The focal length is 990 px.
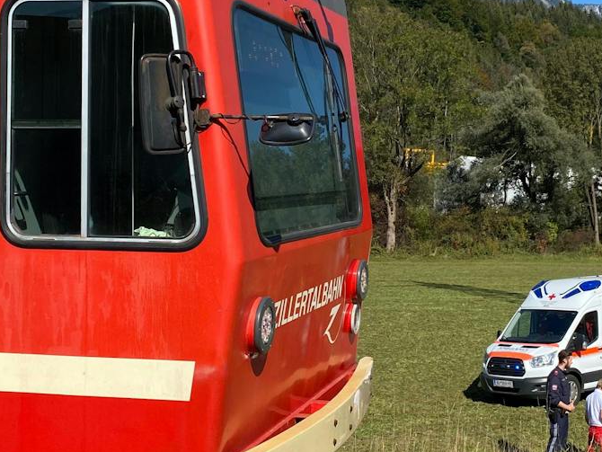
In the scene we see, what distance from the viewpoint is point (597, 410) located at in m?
12.6

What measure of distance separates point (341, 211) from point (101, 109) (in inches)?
74.9

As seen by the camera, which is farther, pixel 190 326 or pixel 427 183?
pixel 427 183

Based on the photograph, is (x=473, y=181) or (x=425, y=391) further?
(x=473, y=181)

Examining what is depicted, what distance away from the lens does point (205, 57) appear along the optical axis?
15.5 feet

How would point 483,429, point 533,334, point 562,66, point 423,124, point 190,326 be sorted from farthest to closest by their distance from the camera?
point 562,66 > point 423,124 > point 533,334 > point 483,429 > point 190,326

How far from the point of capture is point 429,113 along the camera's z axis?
56.9 m

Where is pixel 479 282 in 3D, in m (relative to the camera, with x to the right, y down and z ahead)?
(7.95, 2.52, 43.73)

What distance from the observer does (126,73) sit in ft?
15.8

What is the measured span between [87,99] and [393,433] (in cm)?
1178

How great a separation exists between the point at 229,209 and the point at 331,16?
250cm

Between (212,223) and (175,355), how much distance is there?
634 millimetres

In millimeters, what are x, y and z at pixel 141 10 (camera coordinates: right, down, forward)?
(-749, -1028, 4804)

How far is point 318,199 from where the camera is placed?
588cm

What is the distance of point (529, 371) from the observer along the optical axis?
1898 cm

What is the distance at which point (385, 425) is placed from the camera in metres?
16.6

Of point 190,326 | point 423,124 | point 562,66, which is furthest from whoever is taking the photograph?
point 562,66

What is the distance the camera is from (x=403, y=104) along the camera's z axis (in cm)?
5691

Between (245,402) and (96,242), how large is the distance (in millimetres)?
1055

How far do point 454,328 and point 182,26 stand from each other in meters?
26.1

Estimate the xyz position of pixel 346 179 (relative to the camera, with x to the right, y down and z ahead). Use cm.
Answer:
(30, -30, 644)

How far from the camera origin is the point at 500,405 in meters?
19.3
